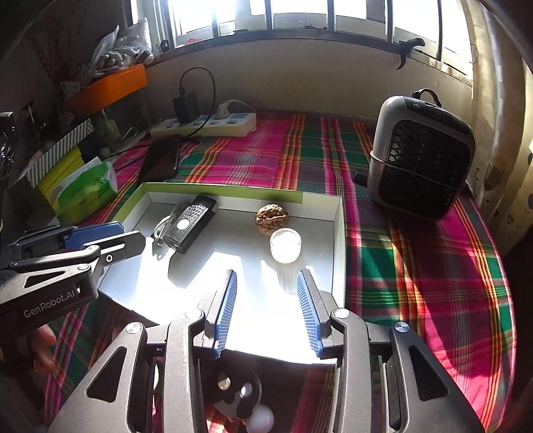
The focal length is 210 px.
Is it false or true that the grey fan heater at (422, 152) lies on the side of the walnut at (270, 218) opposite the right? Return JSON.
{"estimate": "false"}
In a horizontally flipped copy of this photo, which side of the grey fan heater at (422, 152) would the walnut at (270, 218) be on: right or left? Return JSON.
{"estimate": "right"}
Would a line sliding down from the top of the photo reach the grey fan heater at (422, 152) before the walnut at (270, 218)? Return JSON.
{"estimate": "yes"}
